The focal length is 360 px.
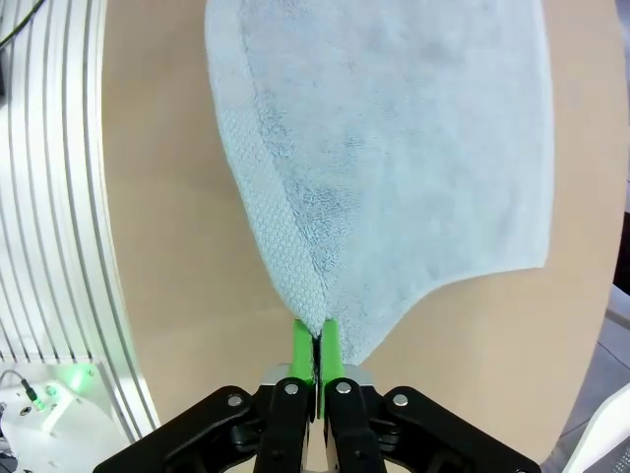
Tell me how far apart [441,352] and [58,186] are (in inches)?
18.33

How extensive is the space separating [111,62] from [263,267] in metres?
0.20

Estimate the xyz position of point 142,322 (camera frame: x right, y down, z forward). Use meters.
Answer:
(-0.144, 0.065, 0.265)

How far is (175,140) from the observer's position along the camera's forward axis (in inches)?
9.32

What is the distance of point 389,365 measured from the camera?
32.3 centimetres

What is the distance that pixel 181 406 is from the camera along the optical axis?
0.29m

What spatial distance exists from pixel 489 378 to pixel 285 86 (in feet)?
1.22

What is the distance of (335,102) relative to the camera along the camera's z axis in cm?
24.8

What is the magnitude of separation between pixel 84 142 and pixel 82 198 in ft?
0.21

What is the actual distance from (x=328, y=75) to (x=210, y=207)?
5.12 inches

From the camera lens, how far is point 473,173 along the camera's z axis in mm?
288

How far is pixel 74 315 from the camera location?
381 mm

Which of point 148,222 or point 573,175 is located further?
point 573,175

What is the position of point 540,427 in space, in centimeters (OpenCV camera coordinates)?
(35.3, 28.8, 43.0)

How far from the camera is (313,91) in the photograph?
24.1 cm

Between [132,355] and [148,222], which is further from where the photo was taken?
[132,355]

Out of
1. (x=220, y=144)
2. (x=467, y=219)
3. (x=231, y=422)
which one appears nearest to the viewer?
(x=231, y=422)

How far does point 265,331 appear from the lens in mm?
288

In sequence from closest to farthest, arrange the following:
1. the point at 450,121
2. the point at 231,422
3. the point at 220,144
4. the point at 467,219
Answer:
the point at 231,422 → the point at 220,144 → the point at 450,121 → the point at 467,219

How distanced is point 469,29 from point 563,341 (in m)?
0.39

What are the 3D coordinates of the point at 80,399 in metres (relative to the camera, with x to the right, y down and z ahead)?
(-0.334, 0.219, 0.391)

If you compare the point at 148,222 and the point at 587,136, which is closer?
the point at 148,222

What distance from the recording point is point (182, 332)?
0.900ft
